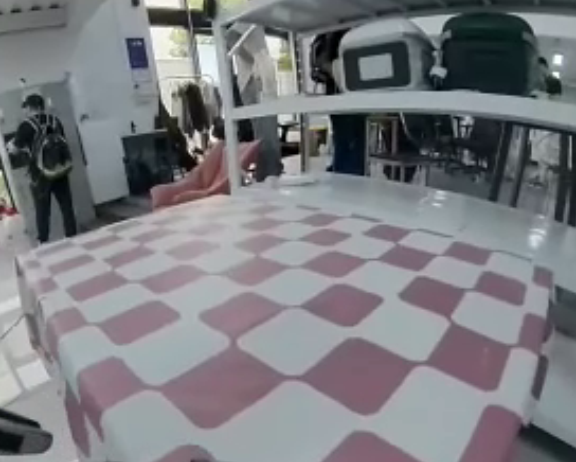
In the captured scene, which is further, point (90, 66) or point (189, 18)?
point (189, 18)

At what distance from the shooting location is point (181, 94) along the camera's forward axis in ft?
15.14

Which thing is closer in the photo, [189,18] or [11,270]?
[11,270]

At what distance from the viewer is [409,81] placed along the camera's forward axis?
3.527 ft

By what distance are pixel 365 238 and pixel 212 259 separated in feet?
0.85

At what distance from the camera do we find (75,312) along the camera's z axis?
31.8cm

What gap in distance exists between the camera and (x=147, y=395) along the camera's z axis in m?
0.21

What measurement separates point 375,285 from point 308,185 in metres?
1.23

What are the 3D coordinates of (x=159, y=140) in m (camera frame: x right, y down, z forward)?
(-1.733, -1.350, 4.358)

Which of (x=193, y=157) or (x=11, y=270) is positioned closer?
(x=11, y=270)

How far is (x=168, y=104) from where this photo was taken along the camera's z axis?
15.198 ft

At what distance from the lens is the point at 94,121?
3.54 meters

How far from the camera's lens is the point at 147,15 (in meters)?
4.10

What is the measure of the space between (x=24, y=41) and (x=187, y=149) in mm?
2710

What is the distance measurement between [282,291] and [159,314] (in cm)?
14.8

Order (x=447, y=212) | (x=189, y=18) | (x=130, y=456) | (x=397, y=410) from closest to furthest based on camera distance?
(x=130, y=456) < (x=397, y=410) < (x=447, y=212) < (x=189, y=18)

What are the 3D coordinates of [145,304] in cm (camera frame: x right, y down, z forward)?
(-16.5, 8.4, 34.5)

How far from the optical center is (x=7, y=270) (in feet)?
7.53

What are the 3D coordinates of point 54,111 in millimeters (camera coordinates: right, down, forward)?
(-2533, -1549, 3028)

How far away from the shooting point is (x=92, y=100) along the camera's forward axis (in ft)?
11.67

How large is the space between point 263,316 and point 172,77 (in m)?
5.24

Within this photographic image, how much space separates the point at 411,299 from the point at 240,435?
0.26 metres

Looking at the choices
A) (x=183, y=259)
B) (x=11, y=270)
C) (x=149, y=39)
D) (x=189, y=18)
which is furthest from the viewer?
(x=189, y=18)
